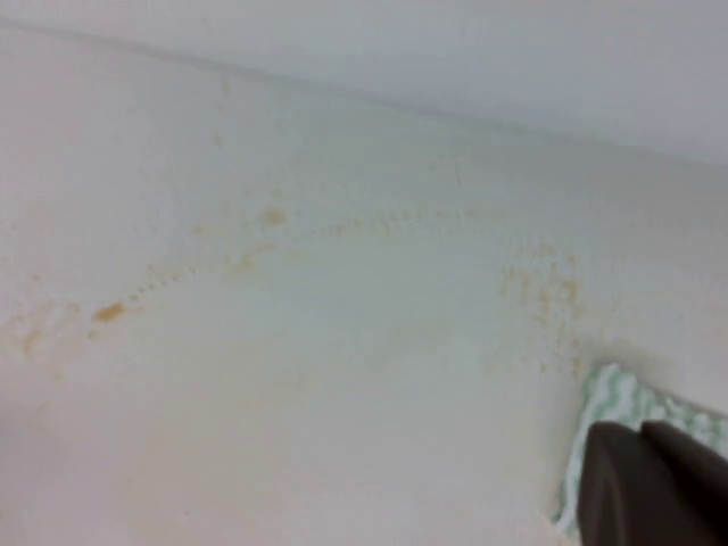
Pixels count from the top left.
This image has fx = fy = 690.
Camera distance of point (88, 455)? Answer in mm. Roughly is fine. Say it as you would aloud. Four hundred seventy-four millimetres
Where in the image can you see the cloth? (620, 398)
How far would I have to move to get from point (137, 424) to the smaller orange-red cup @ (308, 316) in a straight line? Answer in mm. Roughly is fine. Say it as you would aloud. Not in the image
